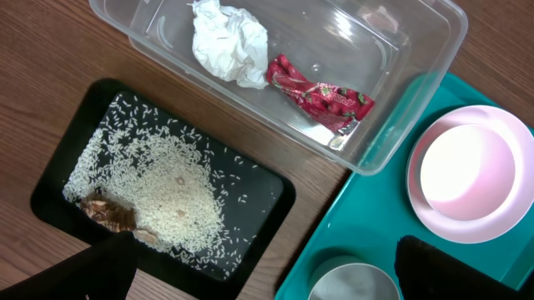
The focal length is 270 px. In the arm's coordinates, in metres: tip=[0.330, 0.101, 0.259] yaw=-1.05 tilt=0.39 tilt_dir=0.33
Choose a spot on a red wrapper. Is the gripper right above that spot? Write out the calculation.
Red wrapper: at (335, 104)
Going straight down, the gripper lands at: (251, 161)
Offset right in the picture: about 0.093 m
Offset up in the picture: about 0.071 m
Picture right, in the arm's axes = (cos(yaw), sin(yaw)) = (cos(-1.05), sin(-1.05)) = (0.498, -0.867)
Picture up, in the arm's axes = (-sin(yaw), cos(yaw)) = (0.867, 0.498)
Move = offset right * picture right + offset up * picture up = 0.093 * (0.498, -0.867) + 0.071 * (0.867, 0.498) = (0.108, -0.045) m
Target = tip + move = (0.330, 0.101) + (0.108, -0.045) = (0.438, 0.056) m
Distance to move = sqrt(0.108^2 + (-0.045)^2) = 0.117 m
Lined up (within 0.02 m)? 0.117 >= 0.02, so no
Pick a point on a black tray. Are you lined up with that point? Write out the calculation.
Black tray: at (259, 217)
Going straight down, the gripper lands at: (251, 161)
Offset right in the picture: about 0.011 m
Offset up in the picture: about -0.075 m
Picture right, in the arm's axes = (cos(yaw), sin(yaw)) = (cos(-1.05), sin(-1.05)) = (0.498, -0.867)
Picture up, in the arm's axes = (-sin(yaw), cos(yaw)) = (0.867, 0.498)
Move = offset right * picture right + offset up * picture up = 0.011 * (0.498, -0.867) + (-0.075) * (0.867, 0.498) = (-0.060, -0.047) m
Target = tip + move = (0.330, 0.101) + (-0.060, -0.047) = (0.270, 0.054) m
Distance to move = sqrt((-0.060)^2 + (-0.047)^2) = 0.076 m
Lined up (within 0.02 m)? 0.076 >= 0.02, so no
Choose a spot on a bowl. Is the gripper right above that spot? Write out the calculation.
Bowl: at (345, 279)
Going straight down, the gripper lands at: (251, 161)
Offset right in the picture: about 0.133 m
Offset up in the picture: about -0.165 m
Picture right, in the arm's axes = (cos(yaw), sin(yaw)) = (cos(-1.05), sin(-1.05)) = (0.498, -0.867)
Picture up, in the arm's axes = (-sin(yaw), cos(yaw)) = (0.867, 0.498)
Move = offset right * picture right + offset up * picture up = 0.133 * (0.498, -0.867) + (-0.165) * (0.867, 0.498) = (-0.077, -0.197) m
Target = tip + move = (0.330, 0.101) + (-0.077, -0.197) = (0.253, -0.096) m
Distance to move = sqrt((-0.077)^2 + (-0.197)^2) = 0.212 m
Lined up (within 0.02 m)? 0.212 >= 0.02, so no
